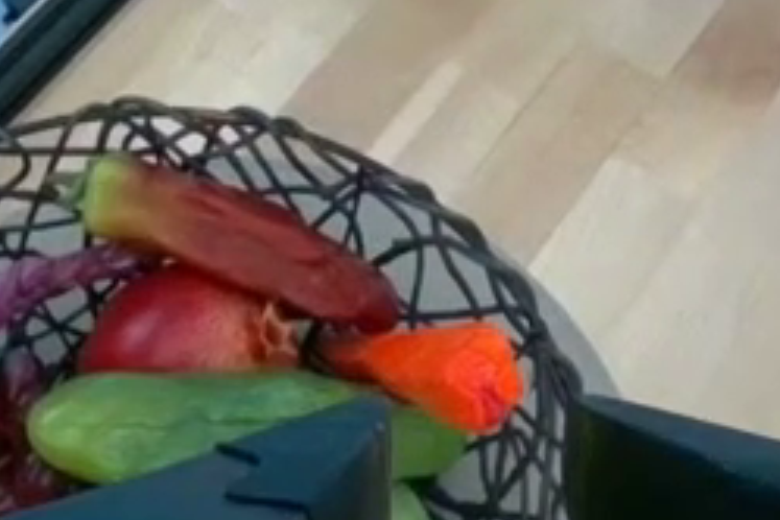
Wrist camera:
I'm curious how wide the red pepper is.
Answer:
0.034 m
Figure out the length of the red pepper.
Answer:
0.119 m
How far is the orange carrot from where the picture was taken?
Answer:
0.332 m
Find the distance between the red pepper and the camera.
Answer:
0.369 m
